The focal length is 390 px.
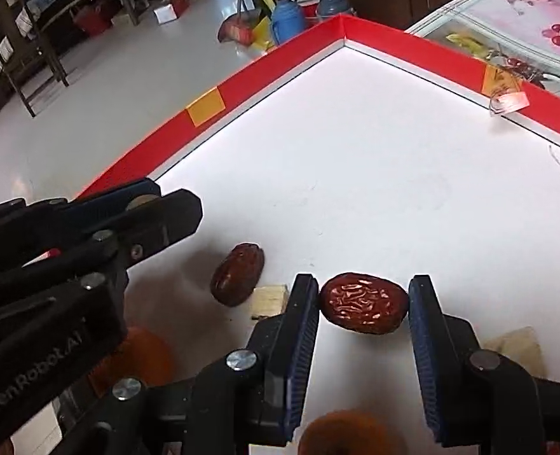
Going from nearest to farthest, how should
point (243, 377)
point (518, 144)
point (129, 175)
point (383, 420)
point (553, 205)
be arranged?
1. point (243, 377)
2. point (383, 420)
3. point (553, 205)
4. point (518, 144)
5. point (129, 175)

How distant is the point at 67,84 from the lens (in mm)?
2680

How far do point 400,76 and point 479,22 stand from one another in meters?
0.11

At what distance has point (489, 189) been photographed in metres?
0.17

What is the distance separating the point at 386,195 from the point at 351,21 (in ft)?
0.48

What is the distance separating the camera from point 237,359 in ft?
0.28

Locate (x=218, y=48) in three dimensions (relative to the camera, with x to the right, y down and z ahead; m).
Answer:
(-0.390, -1.009, 2.087)

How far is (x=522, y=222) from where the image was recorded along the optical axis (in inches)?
6.23

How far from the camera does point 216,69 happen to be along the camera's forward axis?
1918 mm

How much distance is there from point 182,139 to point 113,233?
13.7 cm

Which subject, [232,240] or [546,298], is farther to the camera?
[232,240]

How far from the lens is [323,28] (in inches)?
10.05

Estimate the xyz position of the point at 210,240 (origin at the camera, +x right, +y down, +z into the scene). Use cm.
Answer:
(-3.7, 0.7, 20.5)

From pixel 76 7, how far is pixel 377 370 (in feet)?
13.85

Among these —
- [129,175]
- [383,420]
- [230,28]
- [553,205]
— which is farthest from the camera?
[230,28]

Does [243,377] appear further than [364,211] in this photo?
No

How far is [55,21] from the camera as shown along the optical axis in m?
2.94

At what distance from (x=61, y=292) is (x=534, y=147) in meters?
0.22

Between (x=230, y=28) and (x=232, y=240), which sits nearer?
(x=232, y=240)

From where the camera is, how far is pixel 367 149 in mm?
211

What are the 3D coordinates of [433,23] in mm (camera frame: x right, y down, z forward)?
(121, -168, 272)

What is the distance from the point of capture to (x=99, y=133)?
1933 mm

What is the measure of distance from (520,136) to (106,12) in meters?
4.15
